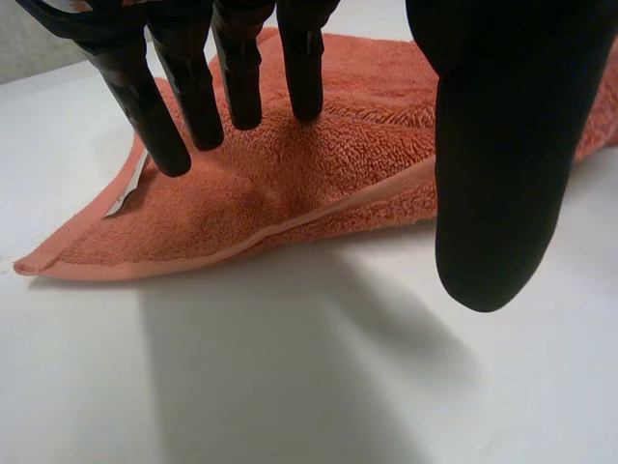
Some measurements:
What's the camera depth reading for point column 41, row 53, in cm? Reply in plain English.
Around 61.4 cm.
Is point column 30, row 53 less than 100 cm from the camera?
yes
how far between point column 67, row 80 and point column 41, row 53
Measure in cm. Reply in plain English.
I get 13.6 cm.
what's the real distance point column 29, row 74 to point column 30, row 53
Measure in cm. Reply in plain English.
About 3.3 cm apart.
